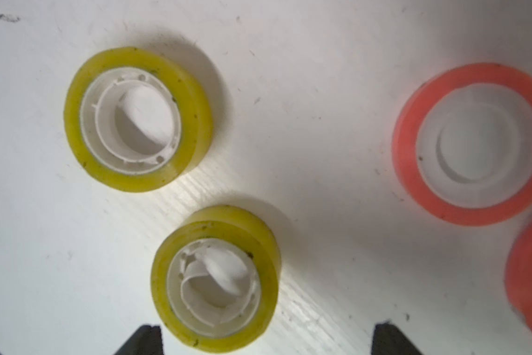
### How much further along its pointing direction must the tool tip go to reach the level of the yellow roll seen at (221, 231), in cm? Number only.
2.4

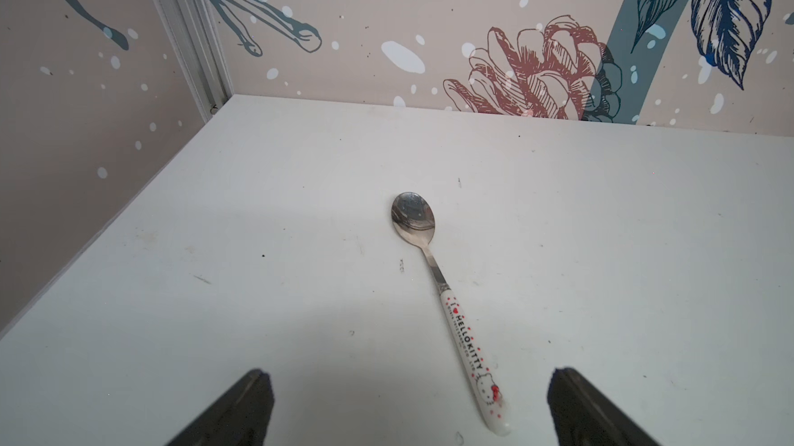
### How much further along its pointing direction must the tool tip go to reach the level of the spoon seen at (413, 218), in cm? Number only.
15.8

